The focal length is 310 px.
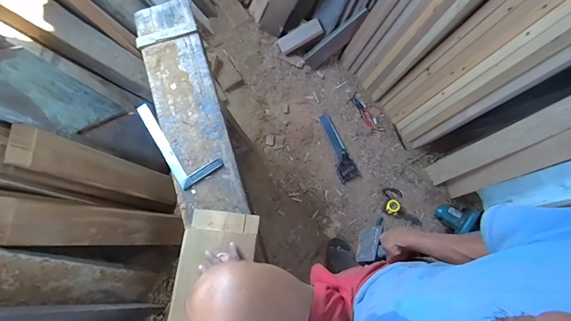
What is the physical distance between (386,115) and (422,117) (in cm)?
16.2

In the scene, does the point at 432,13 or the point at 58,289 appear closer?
the point at 58,289

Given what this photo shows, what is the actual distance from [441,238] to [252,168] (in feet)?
3.164

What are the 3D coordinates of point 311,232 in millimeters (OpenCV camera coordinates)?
(118, 330, 1425)

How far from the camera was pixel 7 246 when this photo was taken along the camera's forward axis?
0.784m

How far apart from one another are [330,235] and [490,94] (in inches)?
35.46

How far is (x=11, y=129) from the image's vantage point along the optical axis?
0.802 meters

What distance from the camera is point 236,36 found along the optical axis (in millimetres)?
1563

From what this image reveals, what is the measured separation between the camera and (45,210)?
85.1cm

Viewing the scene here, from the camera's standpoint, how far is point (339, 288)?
2.068 feet

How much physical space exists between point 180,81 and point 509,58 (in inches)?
43.43

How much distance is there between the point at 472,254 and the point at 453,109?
1.020 meters

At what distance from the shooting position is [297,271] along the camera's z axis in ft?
4.470

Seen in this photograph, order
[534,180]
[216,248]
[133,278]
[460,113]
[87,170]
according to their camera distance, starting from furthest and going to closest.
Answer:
[460,113]
[534,180]
[133,278]
[87,170]
[216,248]

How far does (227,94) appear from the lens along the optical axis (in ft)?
5.066

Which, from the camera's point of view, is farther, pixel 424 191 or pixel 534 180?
pixel 424 191

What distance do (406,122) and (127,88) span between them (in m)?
1.235

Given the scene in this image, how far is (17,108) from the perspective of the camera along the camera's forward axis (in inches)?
32.30

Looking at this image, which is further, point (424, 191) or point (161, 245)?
point (424, 191)

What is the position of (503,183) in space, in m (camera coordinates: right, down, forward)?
(0.906, 0.096, 1.298)

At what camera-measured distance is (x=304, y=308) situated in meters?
0.416

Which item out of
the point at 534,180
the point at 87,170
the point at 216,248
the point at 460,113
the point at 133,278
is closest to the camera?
the point at 216,248

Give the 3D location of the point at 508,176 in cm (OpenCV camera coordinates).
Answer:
(90.6, 6.7, 127.1)
